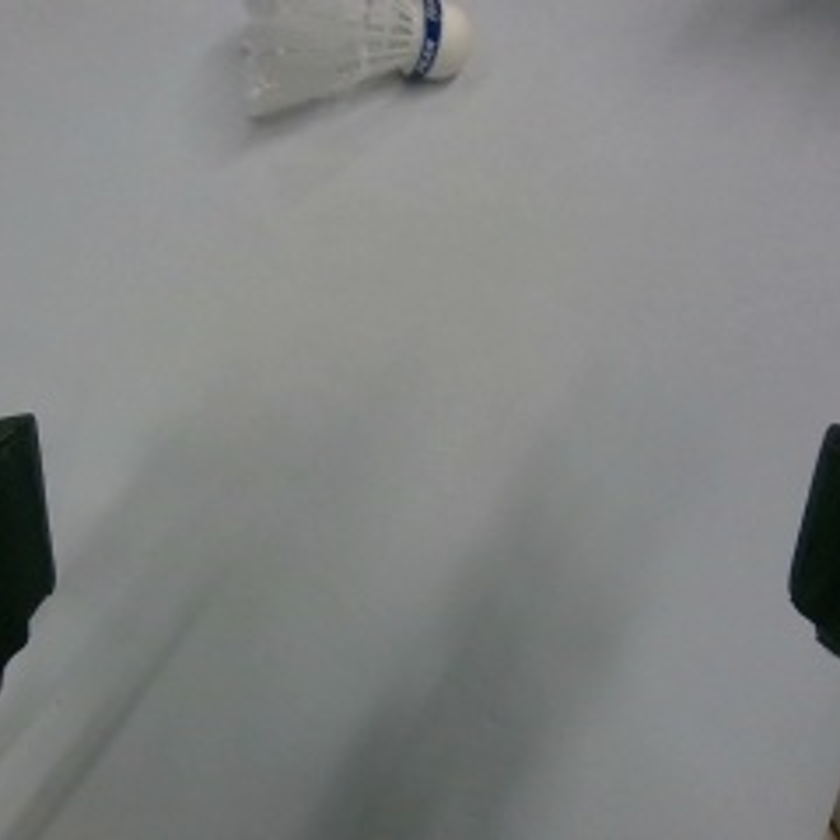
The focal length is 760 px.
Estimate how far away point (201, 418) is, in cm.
21.9
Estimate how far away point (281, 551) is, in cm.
20.1
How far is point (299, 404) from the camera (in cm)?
22.1
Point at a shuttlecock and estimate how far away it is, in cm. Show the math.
Location: (355, 47)
Endpoints: (246, 59), (467, 59)
Span in the image = 467 - 246 = 221 px
Real span: about 7.8 cm
Depth = focal length * real span / span in the image = 760 * 7.8 / 221 = 26.8 cm
